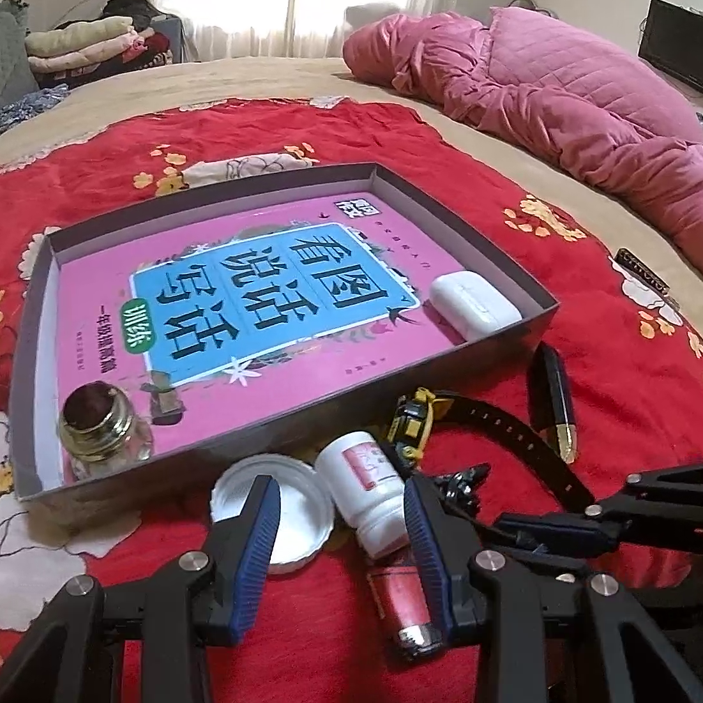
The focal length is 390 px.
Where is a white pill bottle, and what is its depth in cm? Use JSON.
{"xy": [365, 484], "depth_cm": 14.0}
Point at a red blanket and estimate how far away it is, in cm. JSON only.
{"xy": [311, 691], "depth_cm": 11.2}
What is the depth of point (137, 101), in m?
0.639
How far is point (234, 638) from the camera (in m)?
0.065
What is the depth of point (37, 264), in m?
0.202
